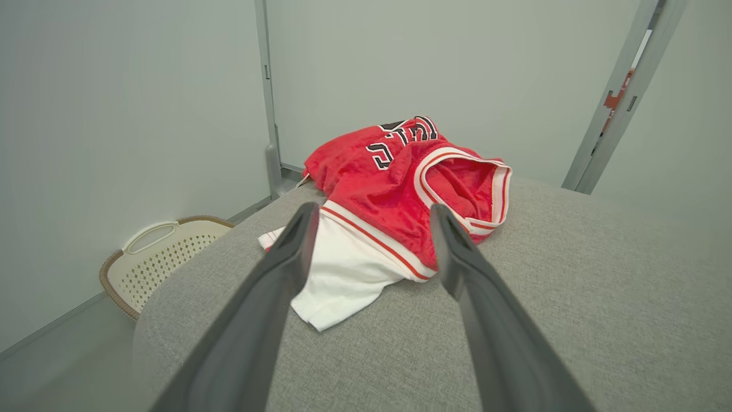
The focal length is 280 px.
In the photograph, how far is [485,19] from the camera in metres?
0.649

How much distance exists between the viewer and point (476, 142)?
2.561 feet

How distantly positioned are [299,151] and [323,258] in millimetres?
877

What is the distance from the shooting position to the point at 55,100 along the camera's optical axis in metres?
0.388

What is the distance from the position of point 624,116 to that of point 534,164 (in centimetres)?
21.1

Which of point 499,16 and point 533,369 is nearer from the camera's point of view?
point 533,369

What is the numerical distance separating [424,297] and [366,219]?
0.086 meters

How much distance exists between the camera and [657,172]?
0.626m

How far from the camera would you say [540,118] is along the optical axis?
68.9cm

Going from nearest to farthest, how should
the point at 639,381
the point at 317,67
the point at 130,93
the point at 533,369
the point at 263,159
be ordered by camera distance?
the point at 533,369, the point at 639,381, the point at 130,93, the point at 263,159, the point at 317,67

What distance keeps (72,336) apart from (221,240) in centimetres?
53.8

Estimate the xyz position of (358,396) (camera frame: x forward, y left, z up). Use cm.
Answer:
(18.7, 0.5, -13.5)

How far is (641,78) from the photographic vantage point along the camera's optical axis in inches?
22.56

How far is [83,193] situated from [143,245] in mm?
155

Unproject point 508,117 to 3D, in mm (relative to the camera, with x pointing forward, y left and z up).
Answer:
(718, -370, 209)

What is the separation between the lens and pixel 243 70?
0.661m

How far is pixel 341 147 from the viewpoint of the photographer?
14.66 inches

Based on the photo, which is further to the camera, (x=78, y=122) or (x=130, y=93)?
(x=130, y=93)

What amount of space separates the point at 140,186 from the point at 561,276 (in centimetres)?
68.8

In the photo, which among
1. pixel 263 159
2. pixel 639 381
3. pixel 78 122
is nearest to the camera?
pixel 639 381

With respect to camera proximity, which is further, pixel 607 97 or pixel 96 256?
pixel 607 97

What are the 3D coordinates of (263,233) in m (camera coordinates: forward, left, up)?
(0.317, 0.116, -0.041)

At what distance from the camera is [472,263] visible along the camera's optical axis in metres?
0.076
